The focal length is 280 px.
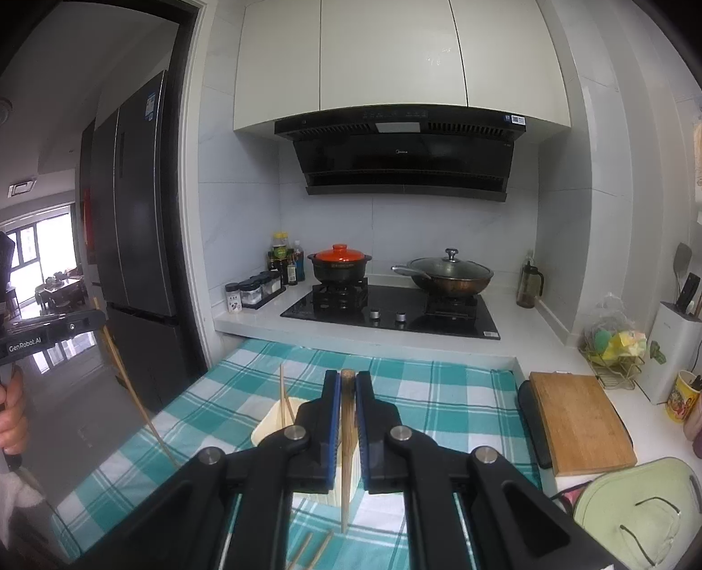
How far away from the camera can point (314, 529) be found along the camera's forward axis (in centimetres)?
29.6

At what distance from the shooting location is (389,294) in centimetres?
115.1

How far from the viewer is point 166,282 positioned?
35.15 inches

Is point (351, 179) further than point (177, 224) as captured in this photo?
Yes

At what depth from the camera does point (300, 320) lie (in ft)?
3.027

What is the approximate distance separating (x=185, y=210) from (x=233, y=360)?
511 millimetres

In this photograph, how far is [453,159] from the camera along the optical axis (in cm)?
93.3

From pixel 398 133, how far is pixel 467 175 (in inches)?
12.24

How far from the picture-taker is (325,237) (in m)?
1.343

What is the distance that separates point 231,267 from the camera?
103.0 centimetres

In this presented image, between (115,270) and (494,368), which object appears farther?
(115,270)

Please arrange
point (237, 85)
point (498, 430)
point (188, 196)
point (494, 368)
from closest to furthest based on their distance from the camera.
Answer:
point (498, 430), point (494, 368), point (188, 196), point (237, 85)

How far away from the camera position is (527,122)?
68.2cm

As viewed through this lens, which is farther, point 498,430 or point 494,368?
point 494,368

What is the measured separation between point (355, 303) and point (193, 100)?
963 millimetres

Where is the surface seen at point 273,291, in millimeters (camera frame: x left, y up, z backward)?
(334, -26, -1158)

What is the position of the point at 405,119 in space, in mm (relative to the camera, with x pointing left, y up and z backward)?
(-179, 543, -776)

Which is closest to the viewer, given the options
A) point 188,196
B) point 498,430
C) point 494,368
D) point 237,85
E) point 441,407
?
point 498,430

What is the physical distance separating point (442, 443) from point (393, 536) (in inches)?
9.00

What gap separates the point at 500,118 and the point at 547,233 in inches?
20.37

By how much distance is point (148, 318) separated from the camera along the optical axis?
1012 mm

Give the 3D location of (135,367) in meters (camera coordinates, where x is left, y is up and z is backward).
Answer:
(1.282, -0.463, -1.215)

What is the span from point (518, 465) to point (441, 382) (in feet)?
1.020
